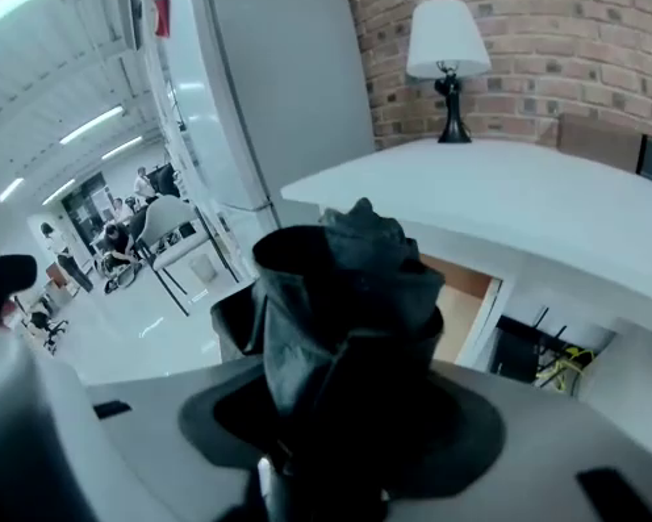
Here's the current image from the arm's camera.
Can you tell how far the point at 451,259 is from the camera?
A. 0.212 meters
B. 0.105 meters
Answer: A. 0.212 meters
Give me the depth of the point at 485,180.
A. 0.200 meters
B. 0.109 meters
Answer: A. 0.200 meters
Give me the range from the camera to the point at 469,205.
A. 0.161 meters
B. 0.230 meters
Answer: A. 0.161 meters
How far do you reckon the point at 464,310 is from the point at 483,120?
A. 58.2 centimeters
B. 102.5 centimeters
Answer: A. 58.2 centimeters
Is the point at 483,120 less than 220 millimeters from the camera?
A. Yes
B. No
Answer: B. No
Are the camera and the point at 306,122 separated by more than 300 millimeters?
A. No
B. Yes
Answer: B. Yes
